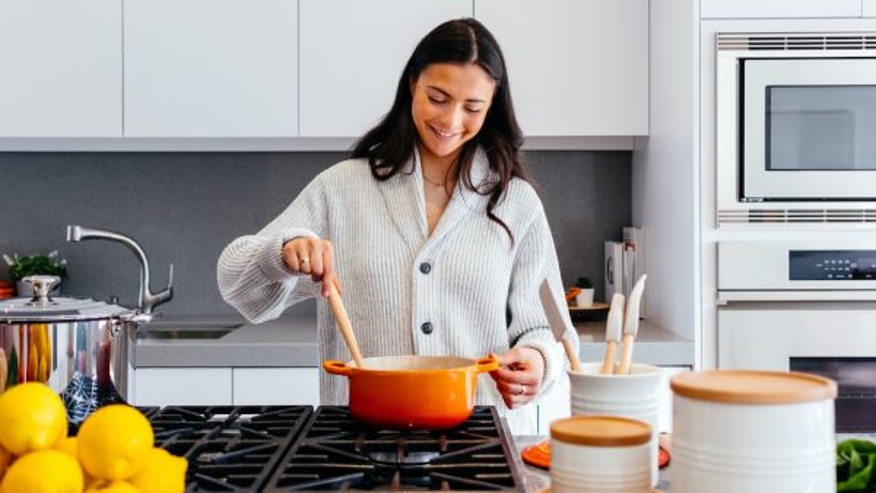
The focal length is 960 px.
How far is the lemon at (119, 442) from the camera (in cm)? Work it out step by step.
Edges: (77, 442), (153, 442)
True size ≈ 6.3 cm
Size in the image = 153 − 77 = 76 px
Distance = focal length × true size ÷ size in the image = 960 × 6.3 ÷ 76 = 79.6 cm
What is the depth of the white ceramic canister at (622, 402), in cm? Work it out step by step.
Edges: (651, 365), (651, 485)
True size ≈ 10.8 cm
Size in the image = 485 − 365 = 120 px
Distance = focal length × true size ÷ size in the image = 960 × 10.8 ÷ 120 = 86.4 cm
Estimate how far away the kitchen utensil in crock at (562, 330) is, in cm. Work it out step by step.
Edges: (542, 281), (579, 371)
True size ≈ 9.7 cm
Size in the image = √((579 − 542)² + (371 − 281)²) = 97 px
Distance = focal length × true size ÷ size in the image = 960 × 9.7 ÷ 97 = 96.0 cm
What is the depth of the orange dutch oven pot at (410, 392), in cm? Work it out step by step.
Edges: (322, 367), (499, 366)
True size ≈ 20.8 cm
Size in the image = √((499 − 322)² + (367 − 366)²) = 177 px
Distance = focal length × true size ÷ size in the image = 960 × 20.8 ÷ 177 = 112.8 cm
